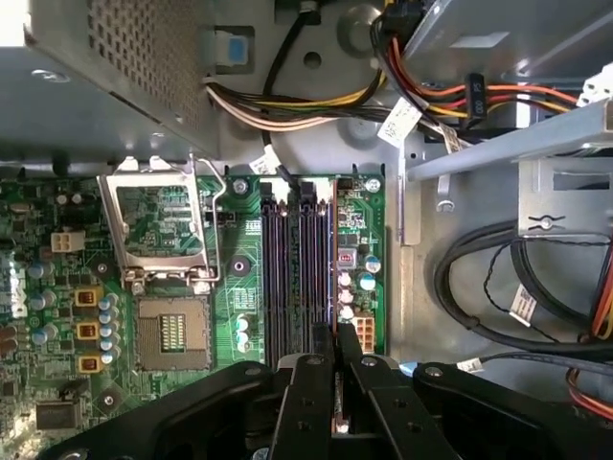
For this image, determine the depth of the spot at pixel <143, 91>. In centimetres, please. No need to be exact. The camera is 11 cm from the spot at pixel <143, 91>.
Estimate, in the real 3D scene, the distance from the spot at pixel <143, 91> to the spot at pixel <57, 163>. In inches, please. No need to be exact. I get 5 in.
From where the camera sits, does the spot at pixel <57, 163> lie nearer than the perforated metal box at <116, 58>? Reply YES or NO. NO
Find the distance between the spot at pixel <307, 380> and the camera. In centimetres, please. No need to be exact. Approximately 10 cm.
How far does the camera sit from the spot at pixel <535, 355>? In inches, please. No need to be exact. The camera is 8 in from the spot at pixel <535, 355>.
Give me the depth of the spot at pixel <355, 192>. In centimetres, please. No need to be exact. About 21 cm from the camera.
